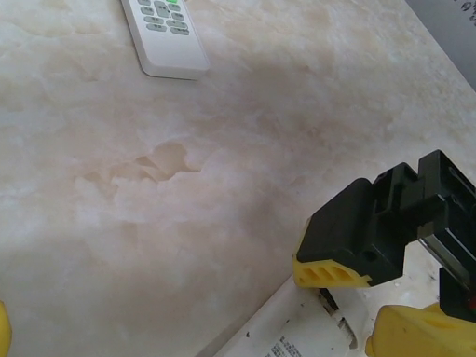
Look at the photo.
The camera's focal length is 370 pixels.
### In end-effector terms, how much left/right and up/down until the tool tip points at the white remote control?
Left: 1.7 centimeters, up: 4.6 centimeters.

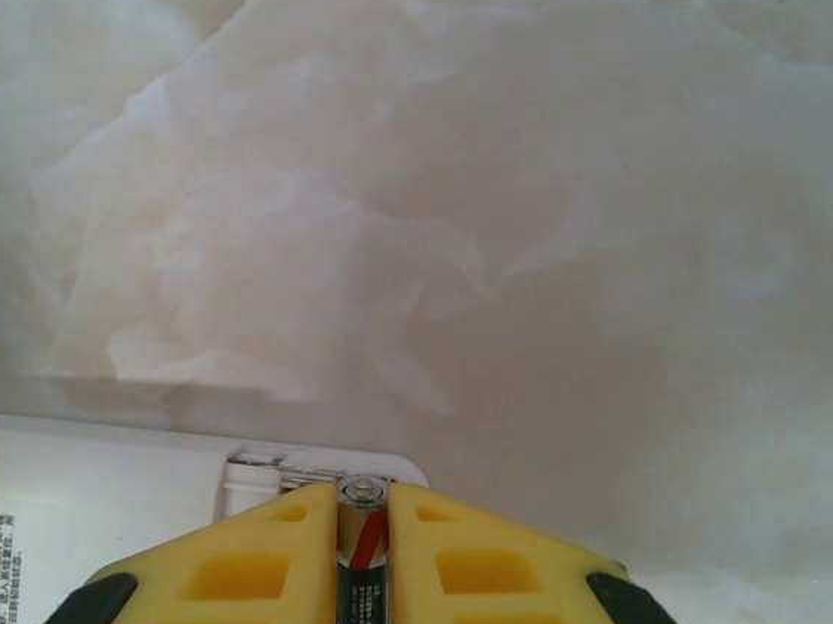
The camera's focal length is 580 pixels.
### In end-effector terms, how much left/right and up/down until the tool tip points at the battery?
Right: 0.0 centimeters, down: 1.0 centimeters.

